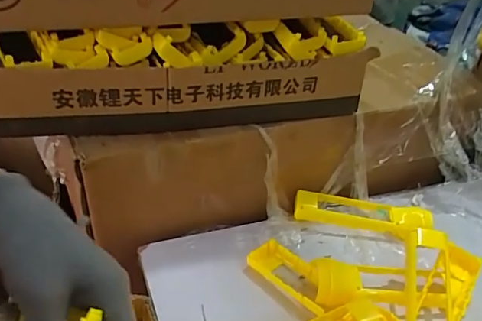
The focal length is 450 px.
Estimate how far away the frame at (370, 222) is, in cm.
54.8
